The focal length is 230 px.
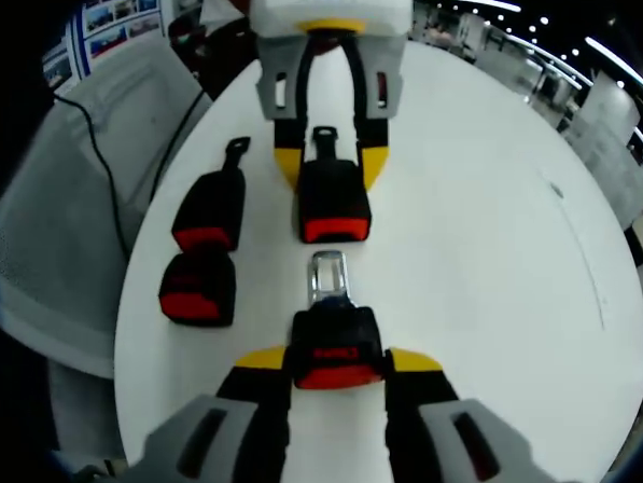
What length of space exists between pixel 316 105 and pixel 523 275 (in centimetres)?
34.7

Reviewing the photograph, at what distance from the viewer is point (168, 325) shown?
13.6 centimetres

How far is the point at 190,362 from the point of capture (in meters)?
0.12

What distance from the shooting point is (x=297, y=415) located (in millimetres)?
110

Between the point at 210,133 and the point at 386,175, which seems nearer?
the point at 386,175

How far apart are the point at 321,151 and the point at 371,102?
96mm

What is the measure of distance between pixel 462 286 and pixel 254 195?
195 mm

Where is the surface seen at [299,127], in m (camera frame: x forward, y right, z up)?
(0.148, -0.016, 0.081)

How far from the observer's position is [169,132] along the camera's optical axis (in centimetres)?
25.2

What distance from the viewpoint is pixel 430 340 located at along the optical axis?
0.441 ft

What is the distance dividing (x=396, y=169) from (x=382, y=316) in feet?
0.50

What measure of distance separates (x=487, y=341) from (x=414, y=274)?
0.278 feet

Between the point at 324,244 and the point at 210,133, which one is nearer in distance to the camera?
the point at 324,244

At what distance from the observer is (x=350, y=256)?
0.552 feet

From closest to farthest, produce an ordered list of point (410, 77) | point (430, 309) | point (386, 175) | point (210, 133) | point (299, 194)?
point (430, 309), point (299, 194), point (386, 175), point (210, 133), point (410, 77)

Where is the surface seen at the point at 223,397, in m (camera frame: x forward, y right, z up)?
(0.060, -0.035, -0.053)

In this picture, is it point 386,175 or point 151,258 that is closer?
point 151,258

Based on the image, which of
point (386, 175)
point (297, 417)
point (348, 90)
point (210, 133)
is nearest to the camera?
point (297, 417)

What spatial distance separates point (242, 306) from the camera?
14.7 centimetres

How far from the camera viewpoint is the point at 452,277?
0.520 feet

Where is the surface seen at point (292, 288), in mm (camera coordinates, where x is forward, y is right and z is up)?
(155, -20, -32)

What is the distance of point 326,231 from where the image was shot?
16.0 cm

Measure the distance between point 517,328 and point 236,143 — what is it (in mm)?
348
